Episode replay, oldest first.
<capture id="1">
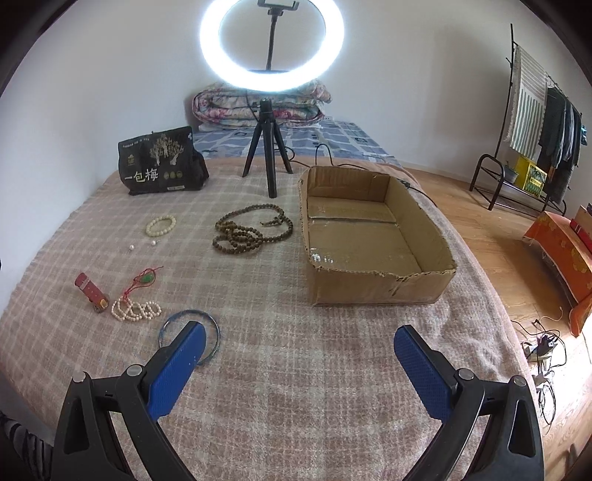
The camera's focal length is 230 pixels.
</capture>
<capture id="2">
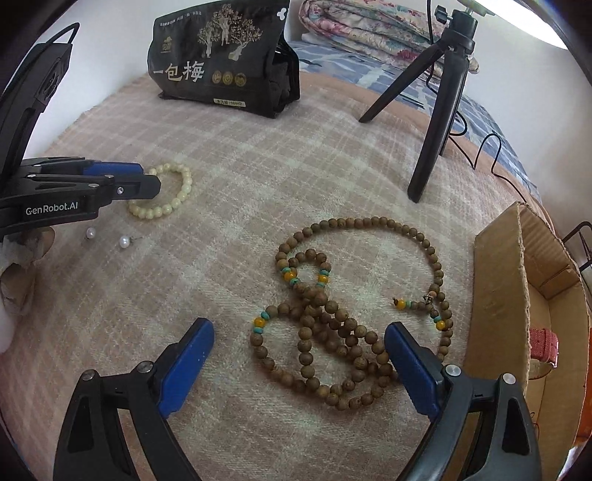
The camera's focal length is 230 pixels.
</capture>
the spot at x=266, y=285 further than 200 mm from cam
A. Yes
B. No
B.

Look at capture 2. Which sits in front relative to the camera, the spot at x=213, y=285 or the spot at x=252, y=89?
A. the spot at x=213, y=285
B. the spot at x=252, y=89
A.

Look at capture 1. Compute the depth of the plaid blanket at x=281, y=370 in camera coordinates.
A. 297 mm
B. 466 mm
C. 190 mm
C.

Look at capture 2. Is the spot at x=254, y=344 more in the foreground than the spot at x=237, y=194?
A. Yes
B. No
A.

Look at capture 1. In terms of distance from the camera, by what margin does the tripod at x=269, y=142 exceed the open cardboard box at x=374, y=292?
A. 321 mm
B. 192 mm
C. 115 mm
B.

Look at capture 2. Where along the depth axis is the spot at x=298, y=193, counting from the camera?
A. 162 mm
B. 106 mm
A.

